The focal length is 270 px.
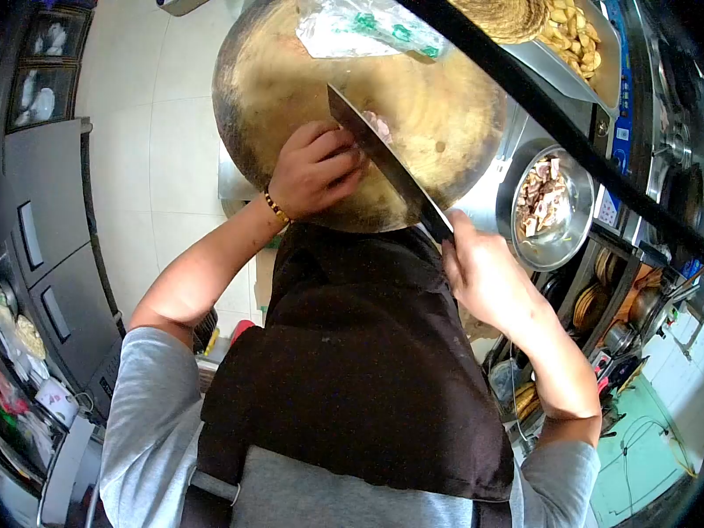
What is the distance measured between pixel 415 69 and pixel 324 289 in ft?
1.025

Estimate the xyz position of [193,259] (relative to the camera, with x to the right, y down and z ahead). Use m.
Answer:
(-0.182, -0.005, 0.272)

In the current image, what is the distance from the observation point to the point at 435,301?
0.283 meters

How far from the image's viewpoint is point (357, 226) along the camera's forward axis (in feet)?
1.263

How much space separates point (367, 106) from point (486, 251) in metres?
0.238

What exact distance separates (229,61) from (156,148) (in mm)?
1172

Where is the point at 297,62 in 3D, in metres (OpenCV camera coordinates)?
(-0.067, -0.258, 0.268)

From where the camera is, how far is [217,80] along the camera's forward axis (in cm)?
26.1

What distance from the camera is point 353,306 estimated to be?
264 millimetres

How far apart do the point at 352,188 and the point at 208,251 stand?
0.184 metres

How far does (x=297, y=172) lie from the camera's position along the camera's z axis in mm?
272

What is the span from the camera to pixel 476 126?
321 mm

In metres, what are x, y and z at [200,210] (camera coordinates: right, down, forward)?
(-0.850, -0.303, 1.326)

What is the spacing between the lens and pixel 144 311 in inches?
9.03

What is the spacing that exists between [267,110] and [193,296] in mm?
246

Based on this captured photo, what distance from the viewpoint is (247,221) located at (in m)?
0.299

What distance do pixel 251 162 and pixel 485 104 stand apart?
0.340 m

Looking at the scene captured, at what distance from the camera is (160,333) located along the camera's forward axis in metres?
0.221
